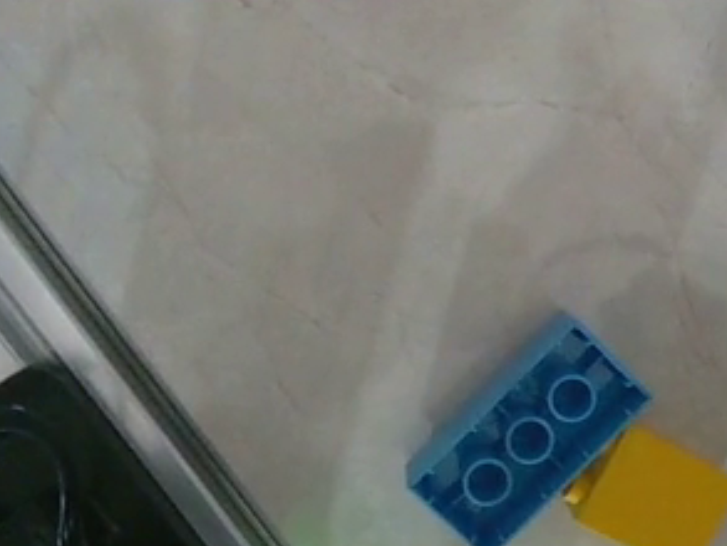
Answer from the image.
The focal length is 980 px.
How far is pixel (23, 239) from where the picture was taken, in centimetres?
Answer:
27.8 cm
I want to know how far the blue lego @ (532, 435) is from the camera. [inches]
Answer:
10.2 in
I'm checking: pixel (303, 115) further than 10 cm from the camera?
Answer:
yes
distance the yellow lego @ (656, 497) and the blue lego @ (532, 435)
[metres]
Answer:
0.041 m
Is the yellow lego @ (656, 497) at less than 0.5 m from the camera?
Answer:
yes
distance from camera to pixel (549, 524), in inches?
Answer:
11.2 in
